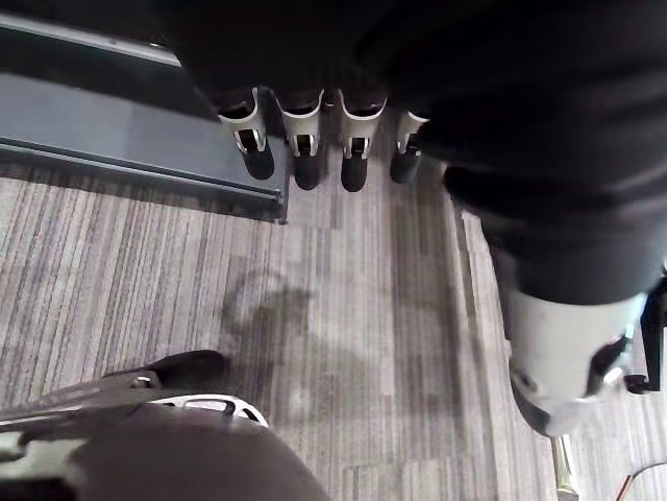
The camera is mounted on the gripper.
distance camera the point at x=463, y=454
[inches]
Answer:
Roughly 26 in.
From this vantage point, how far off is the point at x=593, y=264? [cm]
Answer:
Roughly 7 cm.
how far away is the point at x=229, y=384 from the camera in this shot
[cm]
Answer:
Roughly 55 cm.
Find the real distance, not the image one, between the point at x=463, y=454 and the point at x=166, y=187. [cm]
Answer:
Roughly 77 cm.
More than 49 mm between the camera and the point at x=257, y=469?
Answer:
Yes.
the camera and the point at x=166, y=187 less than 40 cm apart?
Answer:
No.
